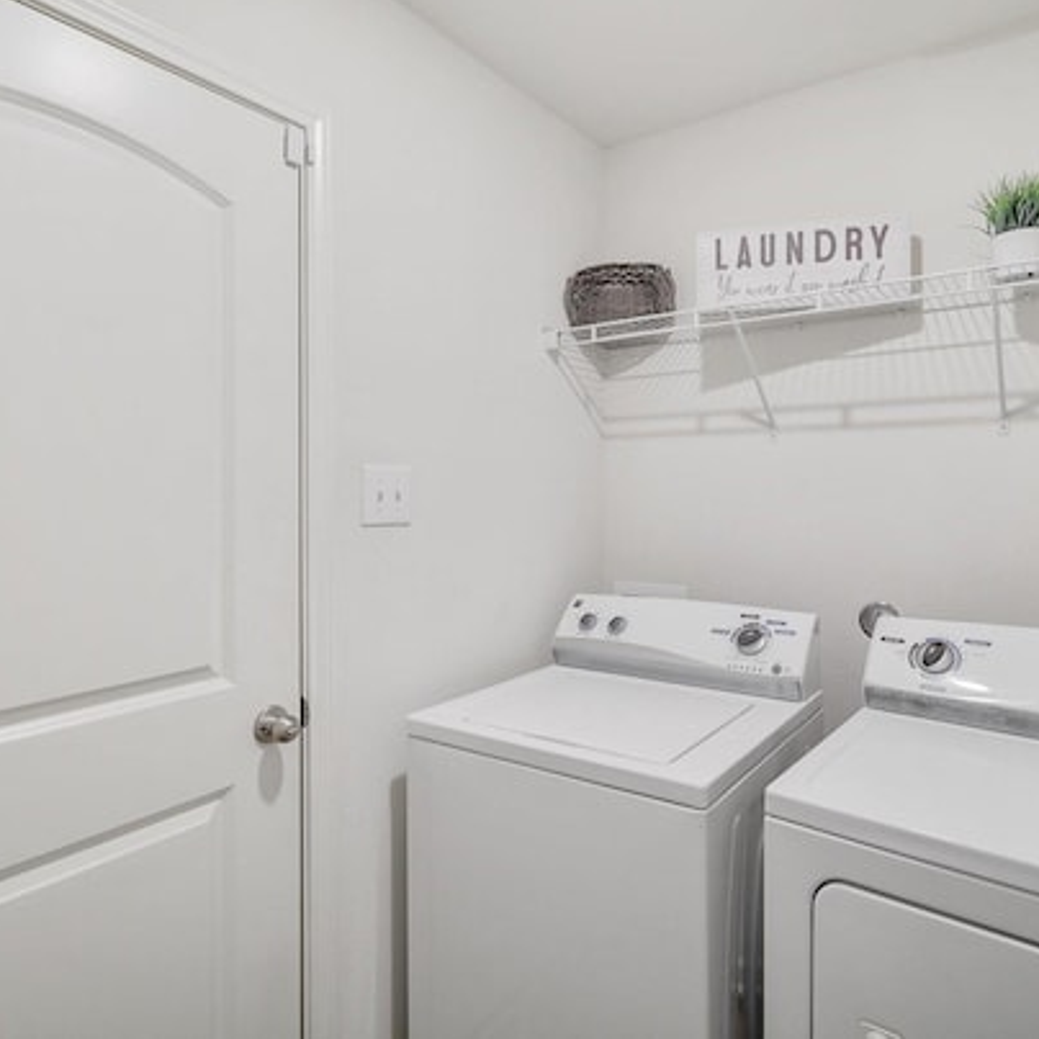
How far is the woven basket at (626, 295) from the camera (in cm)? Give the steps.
Edges: (562, 300), (676, 300)
Real size ≈ 32.6 cm
Size in the image = 676 - 562 = 114 px
Focal length ≈ 710 px
Distance from the camera = focal length * real size / size in the image = 710 * 32.6 / 114 = 203.0 cm
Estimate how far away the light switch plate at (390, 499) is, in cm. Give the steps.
Edges: (386, 464), (386, 527)
Real size ≈ 14.2 cm
Size in the image = 527 - 464 = 63 px
Distance from the camera = focal length * real size / size in the image = 710 * 14.2 / 63 = 160.0 cm
